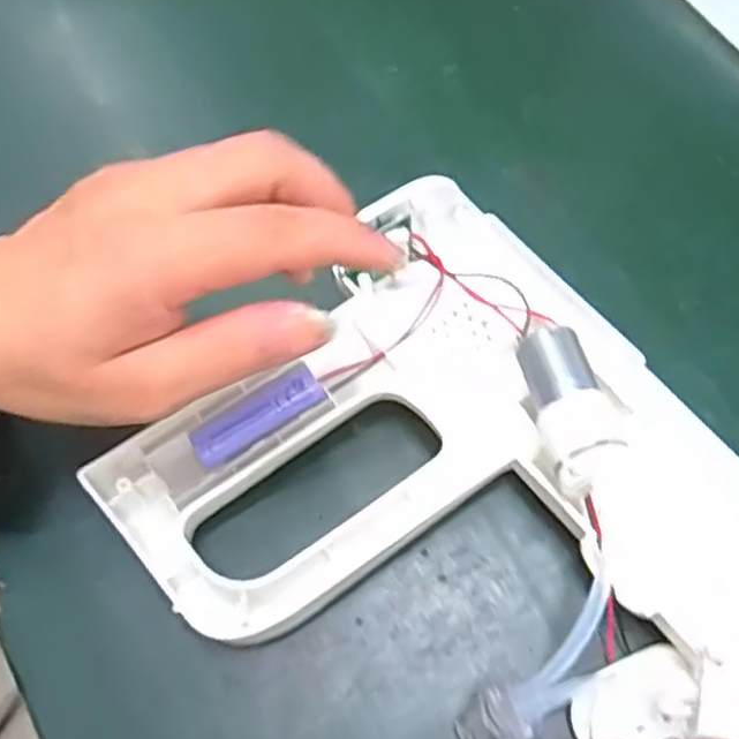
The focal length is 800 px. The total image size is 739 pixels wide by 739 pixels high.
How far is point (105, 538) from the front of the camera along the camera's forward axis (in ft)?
1.006

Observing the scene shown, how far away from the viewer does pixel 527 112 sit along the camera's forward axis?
379 millimetres

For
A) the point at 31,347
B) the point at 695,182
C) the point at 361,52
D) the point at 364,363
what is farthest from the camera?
the point at 361,52

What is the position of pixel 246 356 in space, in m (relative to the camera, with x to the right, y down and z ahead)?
(-0.033, -0.003, 0.219)

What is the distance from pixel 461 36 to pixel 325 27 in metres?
0.071

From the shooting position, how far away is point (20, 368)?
218 millimetres

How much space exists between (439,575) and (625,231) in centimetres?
17.3

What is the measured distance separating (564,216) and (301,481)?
167 millimetres

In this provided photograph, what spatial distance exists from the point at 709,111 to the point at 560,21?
0.300ft

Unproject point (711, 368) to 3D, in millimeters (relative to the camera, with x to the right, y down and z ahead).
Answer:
(142, 0, 320)

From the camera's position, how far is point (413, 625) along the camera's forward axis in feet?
0.940

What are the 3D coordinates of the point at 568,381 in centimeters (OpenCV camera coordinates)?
(6.8, 0.4, 26.6)

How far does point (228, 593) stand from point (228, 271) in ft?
0.380

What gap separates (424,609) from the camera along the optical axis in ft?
0.947

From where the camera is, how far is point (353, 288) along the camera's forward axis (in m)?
0.311

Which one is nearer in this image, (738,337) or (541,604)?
(541,604)

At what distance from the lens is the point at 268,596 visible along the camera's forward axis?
0.281 metres

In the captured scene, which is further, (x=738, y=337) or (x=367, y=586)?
(x=738, y=337)

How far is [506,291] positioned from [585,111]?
12.1 centimetres

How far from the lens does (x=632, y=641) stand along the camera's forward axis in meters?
0.276

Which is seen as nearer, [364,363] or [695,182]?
[364,363]

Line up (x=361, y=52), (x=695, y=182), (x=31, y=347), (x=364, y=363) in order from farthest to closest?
(x=361, y=52) → (x=695, y=182) → (x=364, y=363) → (x=31, y=347)

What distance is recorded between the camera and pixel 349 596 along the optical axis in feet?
0.958
